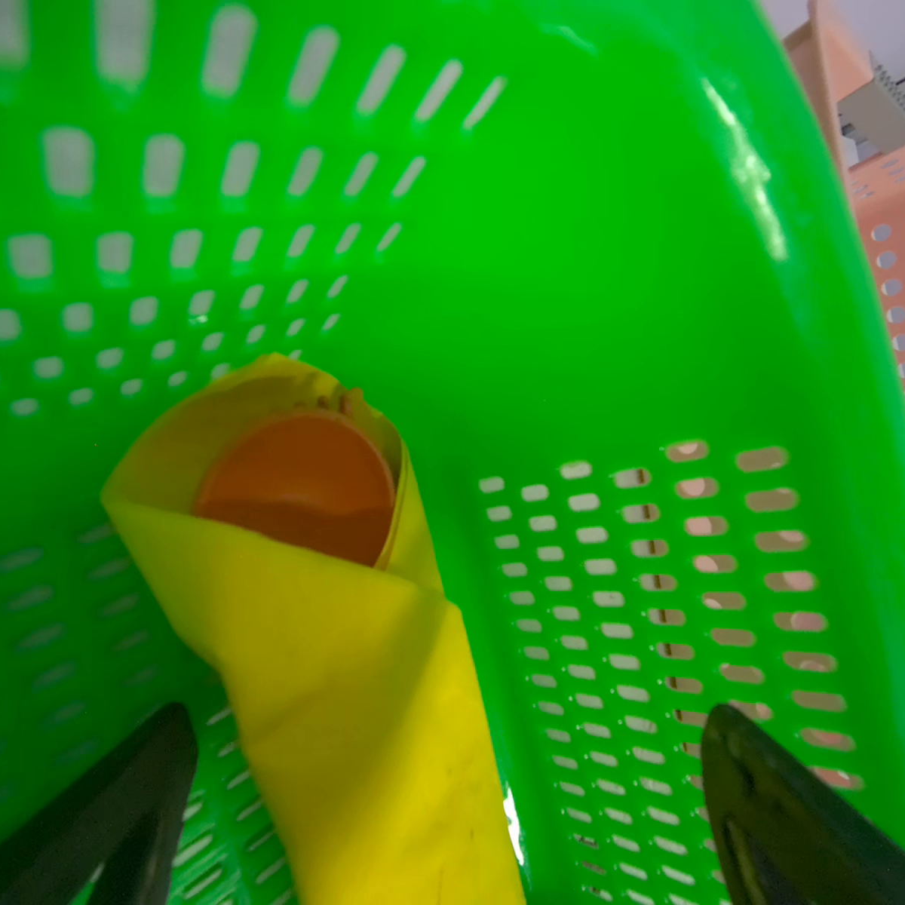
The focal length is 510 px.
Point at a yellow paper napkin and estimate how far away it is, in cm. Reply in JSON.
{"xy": [361, 706], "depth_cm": 8.8}
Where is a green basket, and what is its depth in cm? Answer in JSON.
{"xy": [604, 274], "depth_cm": 8.8}
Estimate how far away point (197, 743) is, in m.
0.098
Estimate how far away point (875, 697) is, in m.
0.089
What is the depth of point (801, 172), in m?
0.075
